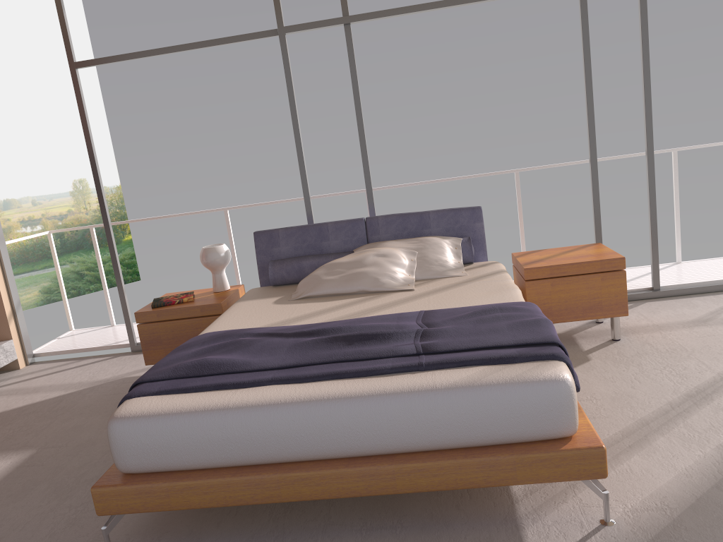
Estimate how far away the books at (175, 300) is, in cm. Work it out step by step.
Edges: (151, 303), (194, 295)
Actual size ≈ 31.4 cm
Apparent size = √((194 - 151)² + (303 - 295)²) = 44 px
Focal length ≈ 630 px
Depth = focal length × actual size / apparent size = 630 × 31.4 / 44 = 449.6 cm
